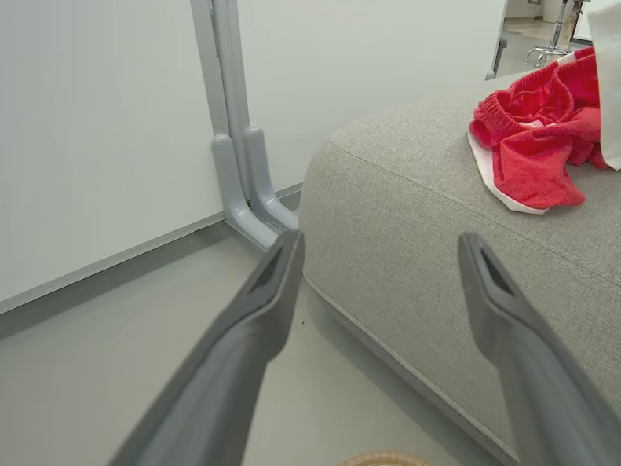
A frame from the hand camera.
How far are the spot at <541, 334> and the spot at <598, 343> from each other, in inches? 10.3
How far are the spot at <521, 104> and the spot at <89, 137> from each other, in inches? 23.2
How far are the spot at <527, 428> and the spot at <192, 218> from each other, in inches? 30.0
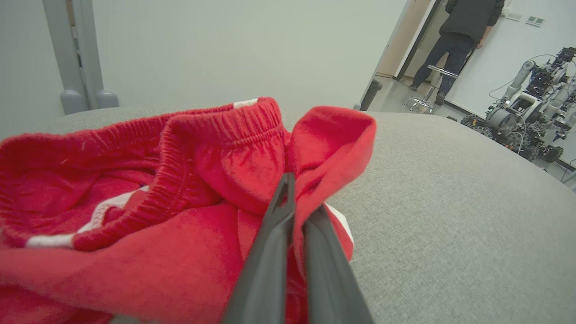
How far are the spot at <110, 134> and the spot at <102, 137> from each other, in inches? 0.2
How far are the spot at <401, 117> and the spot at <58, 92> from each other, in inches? 30.2
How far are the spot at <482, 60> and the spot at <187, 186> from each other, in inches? 146.8
